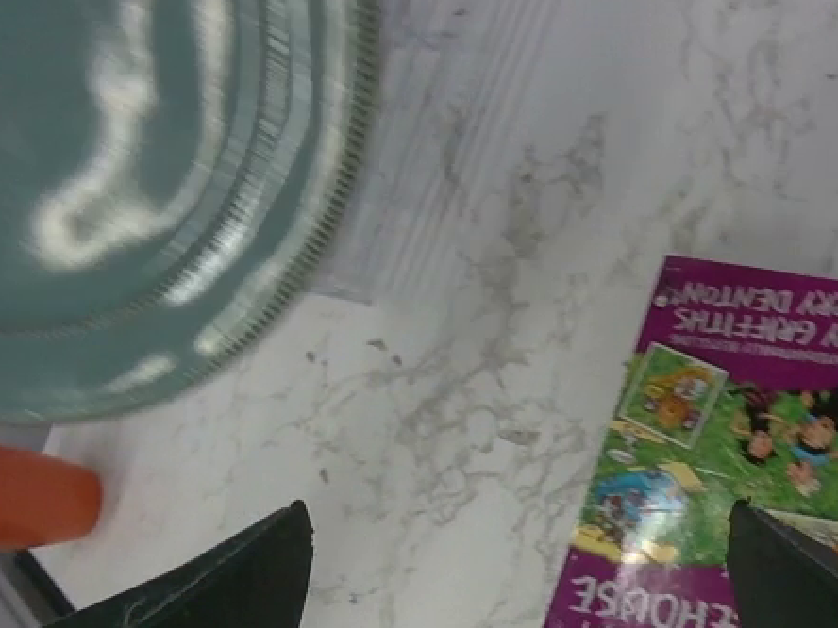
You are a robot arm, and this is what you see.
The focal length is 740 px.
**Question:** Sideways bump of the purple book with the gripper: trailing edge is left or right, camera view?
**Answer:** Left

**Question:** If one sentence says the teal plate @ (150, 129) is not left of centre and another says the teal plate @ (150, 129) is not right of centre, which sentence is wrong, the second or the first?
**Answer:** The first

